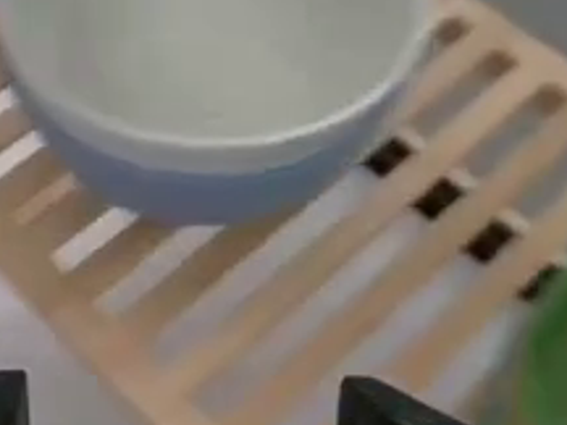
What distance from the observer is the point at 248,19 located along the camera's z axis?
326 mm

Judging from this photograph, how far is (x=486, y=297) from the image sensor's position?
1.143ft

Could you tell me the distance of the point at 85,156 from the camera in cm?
27.7

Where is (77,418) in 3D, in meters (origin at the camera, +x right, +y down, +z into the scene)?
(-0.118, 0.118, 0.470)

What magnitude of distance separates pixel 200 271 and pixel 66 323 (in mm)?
57

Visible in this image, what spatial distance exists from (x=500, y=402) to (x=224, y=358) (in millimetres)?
95

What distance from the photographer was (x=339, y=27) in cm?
31.5

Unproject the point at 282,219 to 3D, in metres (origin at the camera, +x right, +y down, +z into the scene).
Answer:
(-0.002, 0.003, 0.347)

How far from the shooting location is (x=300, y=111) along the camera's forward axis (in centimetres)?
30.9

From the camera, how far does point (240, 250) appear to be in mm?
343

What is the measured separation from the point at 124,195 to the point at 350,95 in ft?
0.273

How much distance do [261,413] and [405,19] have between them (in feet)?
0.469

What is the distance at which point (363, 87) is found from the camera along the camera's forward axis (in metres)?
0.299

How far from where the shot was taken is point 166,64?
12.36 inches

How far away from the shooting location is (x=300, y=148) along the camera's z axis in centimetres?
26.6

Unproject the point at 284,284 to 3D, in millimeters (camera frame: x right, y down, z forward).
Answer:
(-1, 28, 338)

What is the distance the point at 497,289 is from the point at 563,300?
0.065 meters
